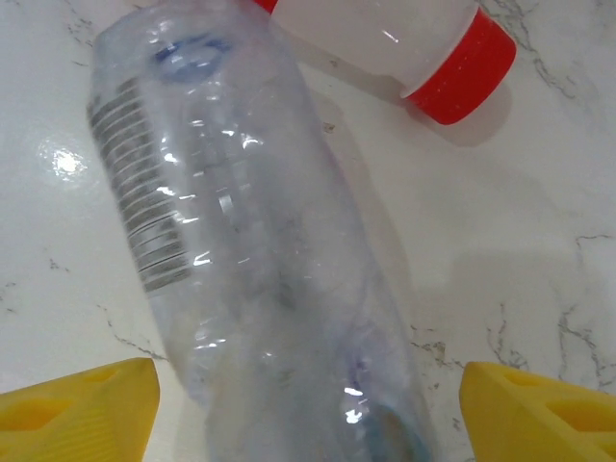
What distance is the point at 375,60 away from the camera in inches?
4.12

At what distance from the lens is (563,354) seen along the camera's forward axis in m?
0.133

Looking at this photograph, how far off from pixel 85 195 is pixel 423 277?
4.51 inches

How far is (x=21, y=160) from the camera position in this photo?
119 millimetres

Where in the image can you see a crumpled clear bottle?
(250, 242)

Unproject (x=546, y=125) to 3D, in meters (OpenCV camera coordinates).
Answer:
(0.085, -0.039, 0.134)

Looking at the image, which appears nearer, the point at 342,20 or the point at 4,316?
the point at 342,20

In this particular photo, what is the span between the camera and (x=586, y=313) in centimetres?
13.4

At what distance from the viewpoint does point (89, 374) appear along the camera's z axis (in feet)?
0.263

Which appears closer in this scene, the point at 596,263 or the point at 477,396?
the point at 477,396

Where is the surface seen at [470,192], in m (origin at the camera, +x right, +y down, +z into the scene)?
(0.056, -0.014, 0.131)

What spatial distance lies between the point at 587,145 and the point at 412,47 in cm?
8.2

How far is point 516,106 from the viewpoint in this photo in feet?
0.436

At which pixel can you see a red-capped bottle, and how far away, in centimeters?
[404, 34], 9.9 centimeters

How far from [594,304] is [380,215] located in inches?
3.32

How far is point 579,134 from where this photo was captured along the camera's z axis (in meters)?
0.135

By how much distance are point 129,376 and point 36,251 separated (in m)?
0.066

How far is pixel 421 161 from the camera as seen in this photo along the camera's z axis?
0.130m
